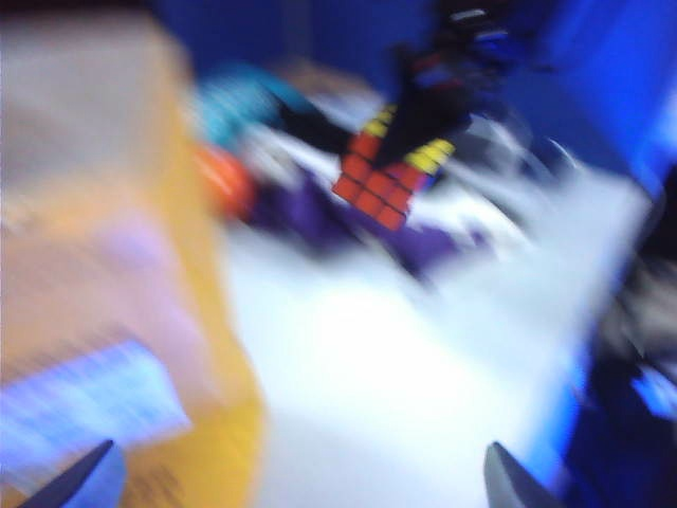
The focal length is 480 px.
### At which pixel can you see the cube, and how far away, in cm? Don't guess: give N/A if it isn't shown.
x=384, y=179, 32.0 centimetres

